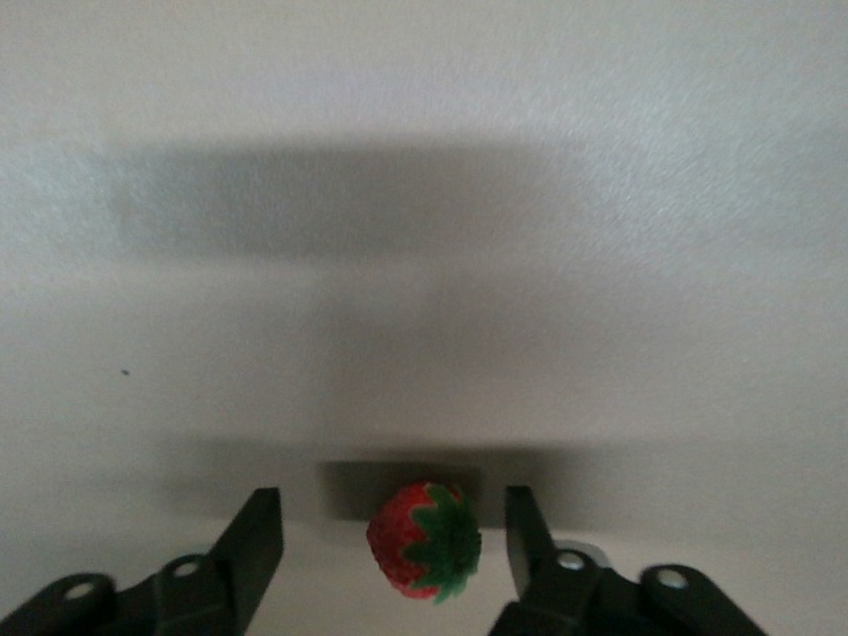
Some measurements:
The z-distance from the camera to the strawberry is 0.141 m.
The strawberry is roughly 0.030 m across.
